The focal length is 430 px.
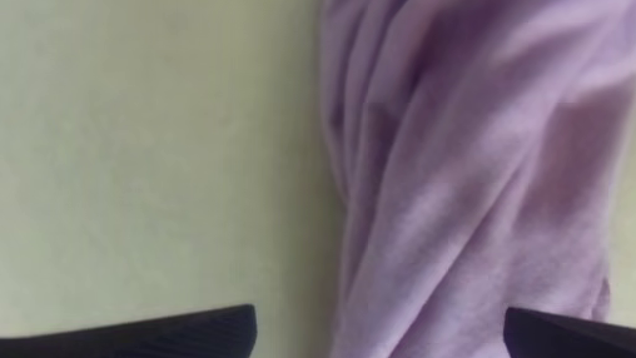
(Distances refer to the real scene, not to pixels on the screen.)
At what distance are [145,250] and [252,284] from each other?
5.2cm

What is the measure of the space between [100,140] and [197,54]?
0.062 meters

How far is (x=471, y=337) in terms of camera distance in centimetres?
11.5

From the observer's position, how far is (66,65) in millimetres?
197

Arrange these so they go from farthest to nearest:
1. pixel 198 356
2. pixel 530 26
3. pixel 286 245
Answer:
pixel 286 245 > pixel 530 26 > pixel 198 356

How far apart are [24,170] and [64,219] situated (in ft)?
0.133

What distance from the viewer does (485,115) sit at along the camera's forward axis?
0.137 m

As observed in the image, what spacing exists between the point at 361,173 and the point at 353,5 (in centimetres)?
7.2

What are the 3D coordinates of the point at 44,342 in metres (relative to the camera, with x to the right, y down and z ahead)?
(-0.046, 0.025, 0.056)

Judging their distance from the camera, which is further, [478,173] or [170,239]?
[170,239]

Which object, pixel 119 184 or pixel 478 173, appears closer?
pixel 478 173

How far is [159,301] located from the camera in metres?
0.179

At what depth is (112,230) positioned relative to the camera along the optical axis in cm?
18.5

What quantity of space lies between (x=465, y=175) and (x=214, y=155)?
10.5 centimetres

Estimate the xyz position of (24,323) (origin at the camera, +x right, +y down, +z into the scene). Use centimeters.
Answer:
(-16.2, 7.3, 18.5)

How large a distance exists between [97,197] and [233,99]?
0.080 metres

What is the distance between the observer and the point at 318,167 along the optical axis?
18.0 centimetres

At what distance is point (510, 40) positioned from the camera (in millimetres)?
136

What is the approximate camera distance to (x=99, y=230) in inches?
7.30

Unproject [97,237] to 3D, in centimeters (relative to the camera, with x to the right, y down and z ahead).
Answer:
(-10.6, 2.5, 18.5)

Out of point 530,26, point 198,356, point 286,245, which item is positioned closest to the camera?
point 198,356

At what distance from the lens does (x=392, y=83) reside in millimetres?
153

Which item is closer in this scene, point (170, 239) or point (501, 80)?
point (501, 80)
